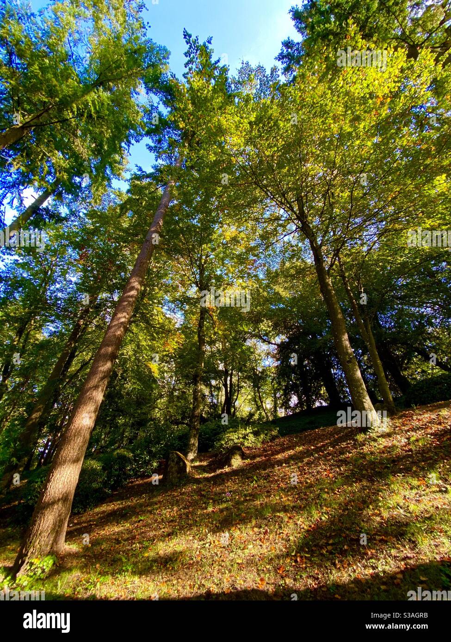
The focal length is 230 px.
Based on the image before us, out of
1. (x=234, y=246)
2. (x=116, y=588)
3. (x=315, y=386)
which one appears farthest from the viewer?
(x=315, y=386)

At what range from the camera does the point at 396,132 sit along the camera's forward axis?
5664mm

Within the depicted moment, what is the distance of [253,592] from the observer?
3.08m

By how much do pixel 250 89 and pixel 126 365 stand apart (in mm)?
11003

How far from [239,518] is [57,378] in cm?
858

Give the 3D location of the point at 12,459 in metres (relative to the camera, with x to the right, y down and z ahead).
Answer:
(-8.28, 5.39, 9.05)

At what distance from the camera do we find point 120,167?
1059 cm

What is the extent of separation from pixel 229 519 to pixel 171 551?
1.29 meters

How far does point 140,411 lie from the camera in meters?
9.71

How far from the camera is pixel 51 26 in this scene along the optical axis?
6180 millimetres

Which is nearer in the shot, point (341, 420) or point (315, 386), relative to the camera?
point (341, 420)

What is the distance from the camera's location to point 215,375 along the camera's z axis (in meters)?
13.5

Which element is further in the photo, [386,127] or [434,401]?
[434,401]

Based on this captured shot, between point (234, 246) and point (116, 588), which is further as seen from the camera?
point (234, 246)

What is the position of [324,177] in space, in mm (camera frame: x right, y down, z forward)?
(2922, -4259, 6902)

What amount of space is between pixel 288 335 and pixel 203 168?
518 inches

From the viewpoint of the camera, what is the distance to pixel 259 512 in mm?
4969

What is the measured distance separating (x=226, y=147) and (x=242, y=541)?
9.13 metres

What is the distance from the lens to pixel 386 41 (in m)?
7.42

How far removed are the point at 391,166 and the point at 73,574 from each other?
35.7ft

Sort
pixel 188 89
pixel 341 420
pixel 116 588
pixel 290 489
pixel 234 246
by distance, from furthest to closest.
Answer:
pixel 234 246 > pixel 341 420 > pixel 188 89 > pixel 290 489 > pixel 116 588

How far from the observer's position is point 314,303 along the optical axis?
15078 mm

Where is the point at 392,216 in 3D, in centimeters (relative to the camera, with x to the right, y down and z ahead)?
(485, -304, 677)
